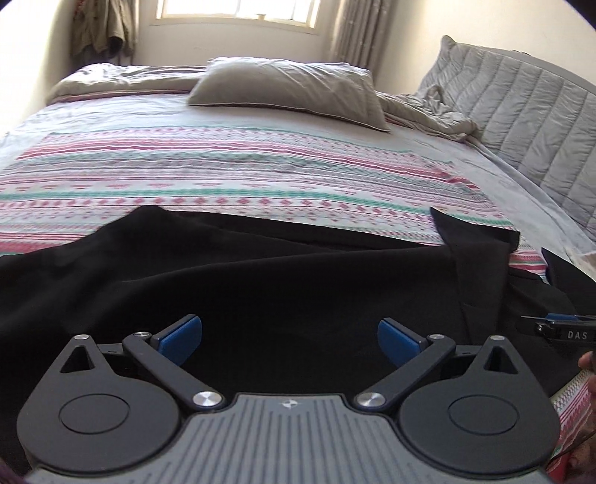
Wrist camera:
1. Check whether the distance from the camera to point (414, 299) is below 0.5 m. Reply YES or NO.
YES
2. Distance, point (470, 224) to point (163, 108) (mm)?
809 mm
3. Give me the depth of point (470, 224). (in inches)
17.2 in
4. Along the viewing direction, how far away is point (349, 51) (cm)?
182.2 cm
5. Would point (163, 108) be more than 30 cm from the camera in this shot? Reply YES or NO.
YES
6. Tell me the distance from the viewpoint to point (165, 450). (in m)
0.041 m
